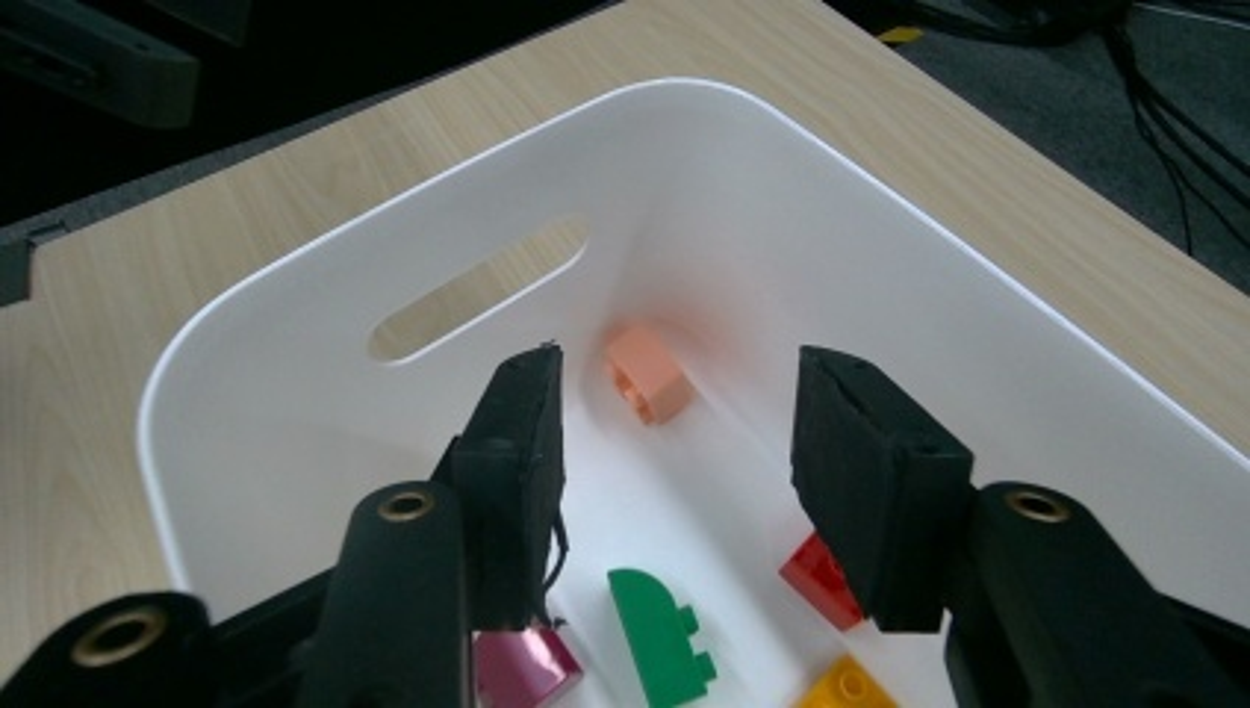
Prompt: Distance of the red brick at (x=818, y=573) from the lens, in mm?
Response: 231 millimetres.

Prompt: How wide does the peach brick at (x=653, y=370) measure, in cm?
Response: 2.6 centimetres.

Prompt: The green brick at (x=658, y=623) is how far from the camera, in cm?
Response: 22.6 centimetres.

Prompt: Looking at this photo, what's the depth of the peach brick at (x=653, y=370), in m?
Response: 0.268 metres.

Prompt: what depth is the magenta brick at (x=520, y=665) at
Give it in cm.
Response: 22.1 centimetres.

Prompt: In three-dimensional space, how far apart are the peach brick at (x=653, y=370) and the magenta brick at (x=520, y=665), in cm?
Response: 12.1 centimetres.

